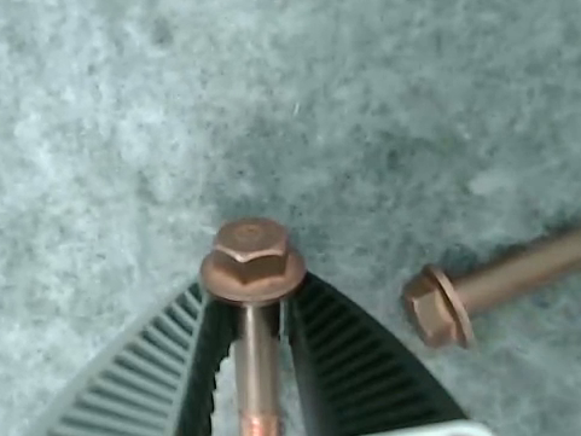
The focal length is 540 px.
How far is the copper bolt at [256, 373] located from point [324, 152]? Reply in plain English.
The direct distance between the copper bolt at [256, 373] and point [324, 152] works out to 2.0 inches.

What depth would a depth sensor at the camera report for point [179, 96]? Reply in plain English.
From where the picture was taken, point [179, 96] is about 4.8 inches away.

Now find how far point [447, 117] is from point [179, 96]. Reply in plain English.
From point [179, 96] to point [447, 117] it is 2.4 inches.

